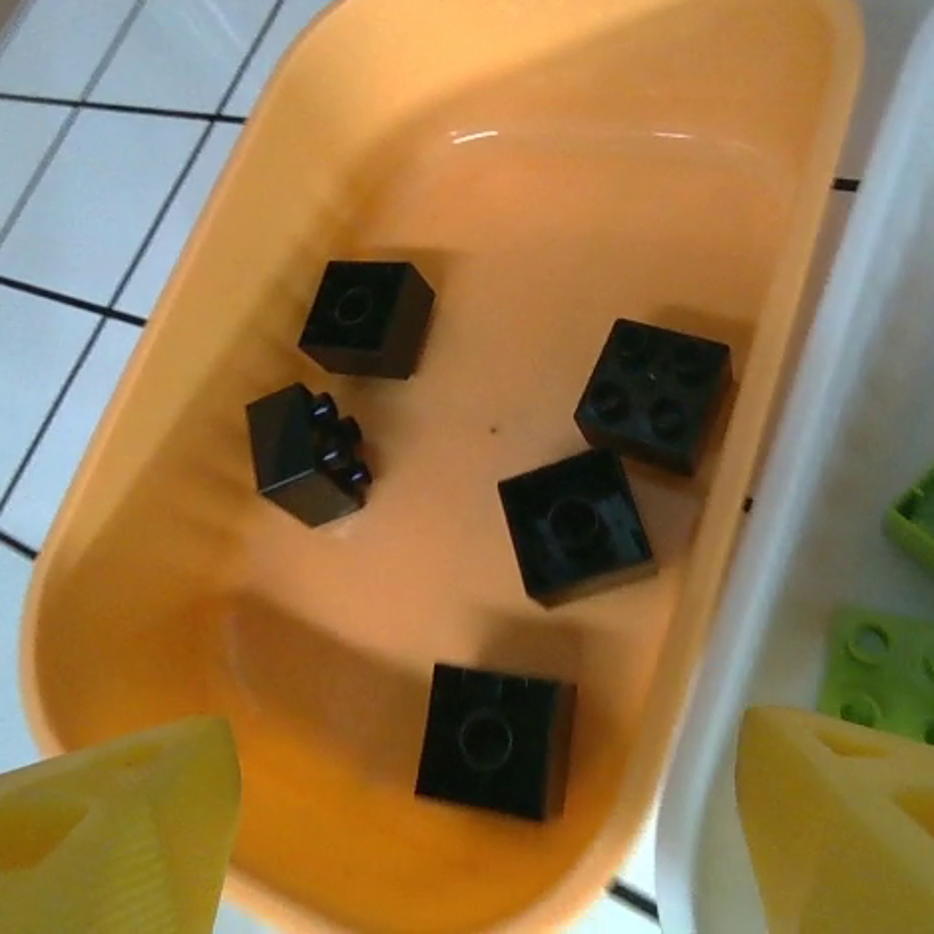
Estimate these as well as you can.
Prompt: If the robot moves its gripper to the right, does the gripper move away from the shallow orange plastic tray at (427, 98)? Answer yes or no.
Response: yes

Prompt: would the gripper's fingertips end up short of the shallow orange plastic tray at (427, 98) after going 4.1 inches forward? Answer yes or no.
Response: yes

